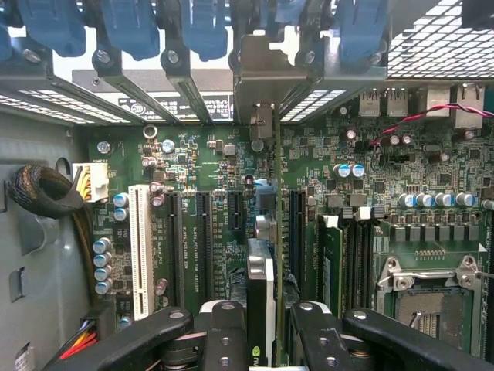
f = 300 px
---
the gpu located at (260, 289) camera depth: 131 millimeters
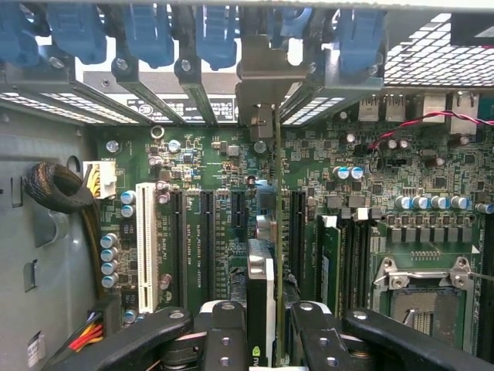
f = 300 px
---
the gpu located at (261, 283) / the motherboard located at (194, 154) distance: 115 millimeters
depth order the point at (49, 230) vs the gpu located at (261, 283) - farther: the point at (49, 230)
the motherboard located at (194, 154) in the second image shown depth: 208 millimeters
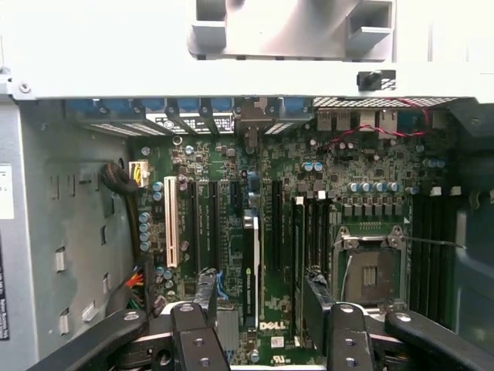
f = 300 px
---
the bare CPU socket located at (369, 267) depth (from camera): 309 millimeters
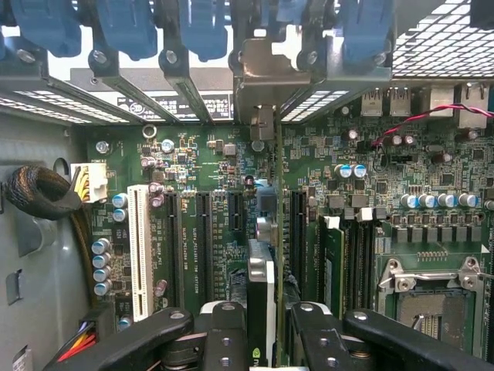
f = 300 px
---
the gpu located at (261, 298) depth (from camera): 129 millimeters
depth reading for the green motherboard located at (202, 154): 198 millimeters
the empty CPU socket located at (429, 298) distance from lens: 210 millimeters
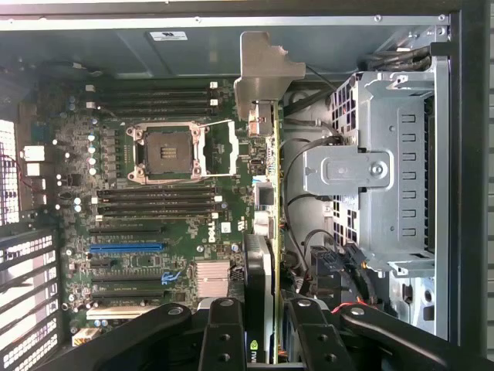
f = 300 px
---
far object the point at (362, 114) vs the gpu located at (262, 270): the point at (362, 114)
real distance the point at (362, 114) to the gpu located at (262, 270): 234 millimeters
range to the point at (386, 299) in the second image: 220 millimeters
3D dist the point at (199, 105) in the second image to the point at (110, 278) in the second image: 138 millimeters
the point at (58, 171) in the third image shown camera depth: 178 millimeters
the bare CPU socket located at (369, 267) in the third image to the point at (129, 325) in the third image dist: 273 millimeters
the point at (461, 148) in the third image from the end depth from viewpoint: 298 millimeters
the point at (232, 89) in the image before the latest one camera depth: 197 millimeters
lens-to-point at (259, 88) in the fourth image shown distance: 96 millimeters
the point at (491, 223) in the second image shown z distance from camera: 218 millimeters
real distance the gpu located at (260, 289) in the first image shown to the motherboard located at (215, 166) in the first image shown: 96 millimeters
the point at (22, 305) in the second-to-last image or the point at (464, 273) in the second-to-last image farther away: the point at (464, 273) in the second-to-last image
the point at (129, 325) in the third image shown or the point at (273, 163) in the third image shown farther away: the point at (273, 163) in the third image shown
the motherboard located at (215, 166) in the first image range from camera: 202 millimeters
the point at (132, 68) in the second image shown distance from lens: 97 millimeters
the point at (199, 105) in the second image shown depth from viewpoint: 141 millimeters
